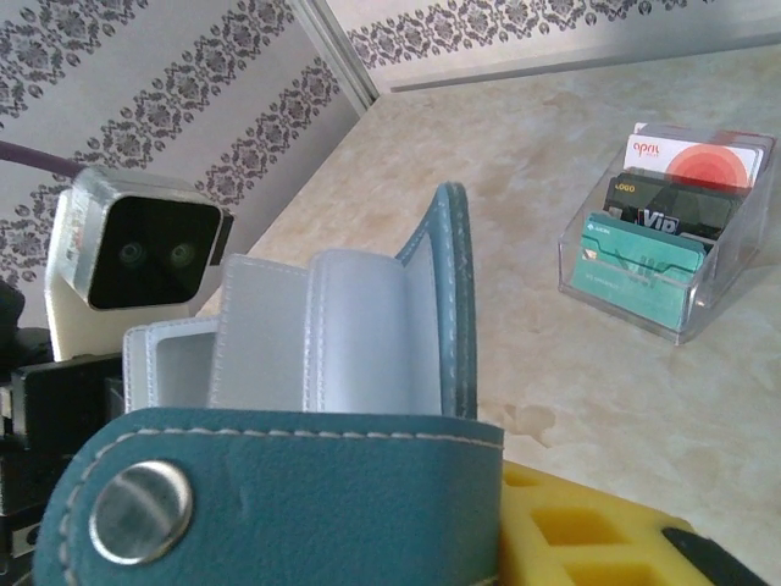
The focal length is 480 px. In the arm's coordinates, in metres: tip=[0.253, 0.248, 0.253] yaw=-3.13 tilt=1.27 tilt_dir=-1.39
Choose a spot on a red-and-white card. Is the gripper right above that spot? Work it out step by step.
Red-and-white card: pixel (696, 159)
Where the gripper would land: below the picture
Gap right in the picture ≈ 0.146 m
Gap up in the picture ≈ 0.250 m
Picture right, in the arm's axes = (cos(yaw), sin(yaw)) = (cos(-3.13), sin(-3.13)) = (-1.000, -0.012)
Picture up, in the arm's axes = (-sin(yaw), cos(yaw)) = (0.012, -1.000)
Move = gap right × picture right + gap up × picture up = 0.146 × (-1.000, -0.012) + 0.250 × (0.012, -1.000) = (-0.143, -0.252) m
Target = tip + move = (0.253, 0.248) + (-0.143, -0.252) = (0.110, -0.004) m
Distance to move = √((-0.143)² + (-0.252)²) = 0.290 m
Lined up (within 0.02 m)? 0.290 ≥ 0.02, so no
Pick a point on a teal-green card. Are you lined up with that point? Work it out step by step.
Teal-green card: pixel (641, 263)
Where the gripper would land: below the picture
Gap right in the picture ≈ 0.089 m
Gap up in the picture ≈ 0.208 m
Picture right, in the arm's axes = (cos(yaw), sin(yaw)) = (cos(-3.13), sin(-3.13)) = (-1.000, -0.012)
Picture up, in the arm's axes = (-sin(yaw), cos(yaw)) = (0.012, -1.000)
Move = gap right × picture right + gap up × picture up = 0.089 × (-1.000, -0.012) + 0.208 × (0.012, -1.000) = (-0.087, -0.209) m
Target = tip + move = (0.253, 0.248) + (-0.087, -0.209) = (0.166, 0.039) m
Distance to move = √((-0.087)² + (-0.209)²) = 0.226 m
Lined up (within 0.02 m)? 0.226 ≥ 0.02, so no
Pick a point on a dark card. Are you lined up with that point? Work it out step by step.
Dark card: pixel (671, 214)
Where the gripper would land: below the picture
Gap right in the picture ≈ 0.120 m
Gap up in the picture ≈ 0.230 m
Picture right, in the arm's axes = (cos(yaw), sin(yaw)) = (cos(-3.13), sin(-3.13)) = (-1.000, -0.012)
Picture up, in the arm's axes = (-sin(yaw), cos(yaw)) = (0.012, -1.000)
Move = gap right × picture right + gap up × picture up = 0.120 × (-1.000, -0.012) + 0.230 × (0.012, -1.000) = (-0.117, -0.231) m
Target = tip + move = (0.253, 0.248) + (-0.117, -0.231) = (0.136, 0.017) m
Distance to move = √((-0.117)² + (-0.231)²) = 0.259 m
Lined up (within 0.02 m)? 0.259 ≥ 0.02, so no
